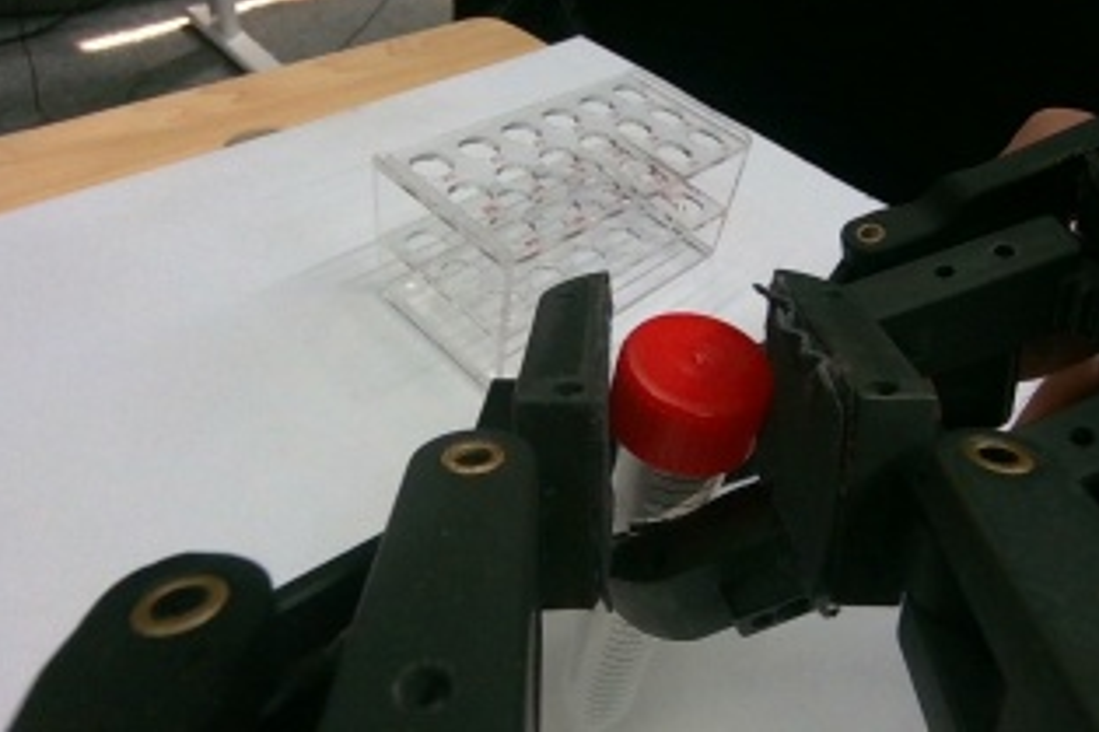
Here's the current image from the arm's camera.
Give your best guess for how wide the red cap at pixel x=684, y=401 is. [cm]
Close to 2.1 cm.
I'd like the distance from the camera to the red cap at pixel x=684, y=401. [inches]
It's 3.8 in away.
